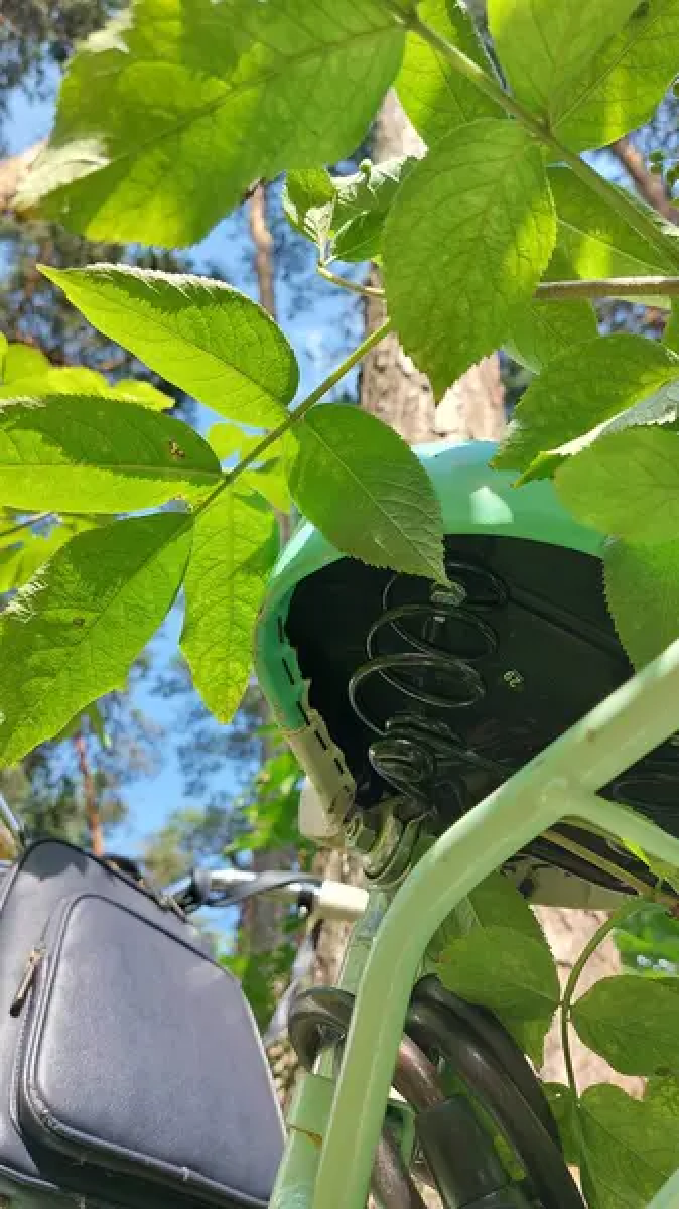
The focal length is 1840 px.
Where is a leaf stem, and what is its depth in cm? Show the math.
Pixel: (575, 984)
Opposite edges: (573, 1095), (623, 903)
Apparent size = √((623 − 573)² + (1095 − 903)²) = 198 px
Real size ≈ 7.8 cm
Distance from the camera = focal length × real size / apparent size = 1840 × 7.8 / 198 = 72.5 cm
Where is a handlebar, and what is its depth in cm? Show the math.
Pixel: (270, 889)
Opposite edges: (166, 887), (367, 899)
Apparent size = √((367 − 166)² + (899 − 887)²) = 201 px
Real size ≈ 15.7 cm
Distance from the camera = focal length × real size / apparent size = 1840 × 15.7 / 201 = 143.7 cm
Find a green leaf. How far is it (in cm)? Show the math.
Pixel: (466, 246)
Opposite edges: (436, 393), (502, 121)
Apparent size = √((502 − 436)² + (393 − 121)²) = 280 px
Real size ≈ 8.2 cm
Distance from the camera = focal length × real size / apparent size = 1840 × 8.2 / 280 = 53.9 cm
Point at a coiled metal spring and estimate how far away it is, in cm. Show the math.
Pixel: (430, 684)
Opposite edges: (414, 800), (448, 561)
Apparent size = √((448 − 414)² + (800 − 561)²) = 241 px
Real size ≈ 9.2 cm
Distance from the camera = focal length × real size / apparent size = 1840 × 9.2 / 241 = 70.2 cm
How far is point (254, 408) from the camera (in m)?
0.617
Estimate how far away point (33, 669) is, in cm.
60.3
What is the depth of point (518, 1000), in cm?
63.7
